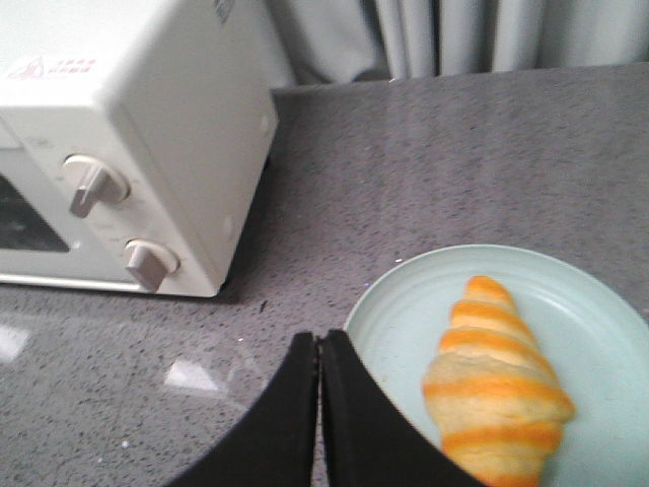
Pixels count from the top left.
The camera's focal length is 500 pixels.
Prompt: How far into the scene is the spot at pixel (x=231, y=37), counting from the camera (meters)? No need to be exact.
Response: 0.38 m.

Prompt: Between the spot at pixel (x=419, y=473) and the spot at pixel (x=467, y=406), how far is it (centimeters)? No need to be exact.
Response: 24 cm.

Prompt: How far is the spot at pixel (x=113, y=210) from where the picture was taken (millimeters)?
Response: 306 mm.

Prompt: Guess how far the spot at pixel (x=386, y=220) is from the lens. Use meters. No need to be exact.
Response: 0.43 m.

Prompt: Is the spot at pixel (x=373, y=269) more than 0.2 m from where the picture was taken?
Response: Yes.

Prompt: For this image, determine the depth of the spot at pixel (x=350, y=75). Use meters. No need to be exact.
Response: 0.61 m.

